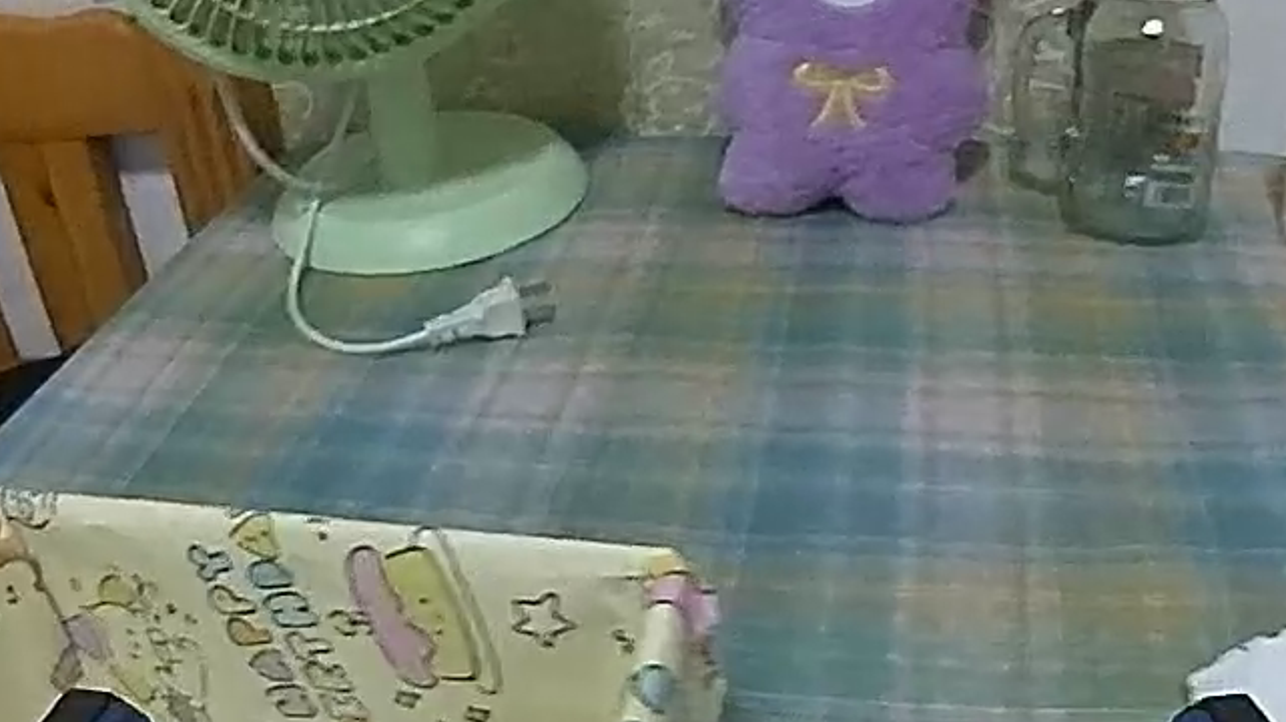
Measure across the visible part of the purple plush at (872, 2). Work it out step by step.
Actual span ≈ 12.5 cm
Edges: (727, 2), (976, 2)
Span in pixels = 976 − 727 = 249 px
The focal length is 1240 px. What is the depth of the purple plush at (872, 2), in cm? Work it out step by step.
Depth = focal length × actual span ÷ span in pixels = 1240 × 12.5 ÷ 249 = 62.2 cm
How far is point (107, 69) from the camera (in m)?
0.745
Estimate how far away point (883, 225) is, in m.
0.612
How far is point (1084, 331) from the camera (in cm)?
51.3
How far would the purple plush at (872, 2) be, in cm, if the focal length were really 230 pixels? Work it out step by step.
Depth = focal length × actual span ÷ span in pixels = 230 × 12.5 ÷ 249 = 11.5 cm
